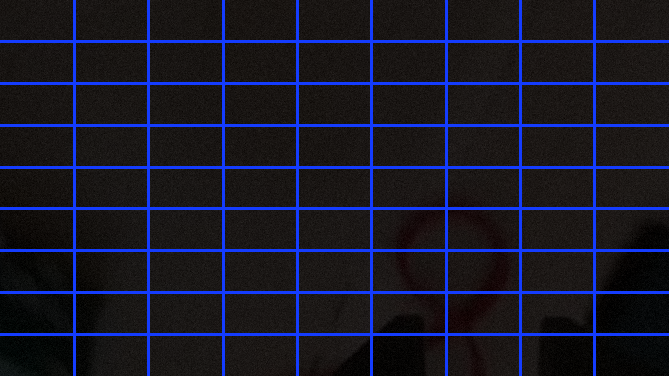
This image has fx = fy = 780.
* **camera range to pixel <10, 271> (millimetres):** 116
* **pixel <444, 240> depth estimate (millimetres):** 138
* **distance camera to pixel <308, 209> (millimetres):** 131
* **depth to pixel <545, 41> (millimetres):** 124
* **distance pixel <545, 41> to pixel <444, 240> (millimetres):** 39
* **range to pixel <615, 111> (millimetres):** 131
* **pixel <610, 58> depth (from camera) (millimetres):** 126
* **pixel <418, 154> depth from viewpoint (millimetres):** 130
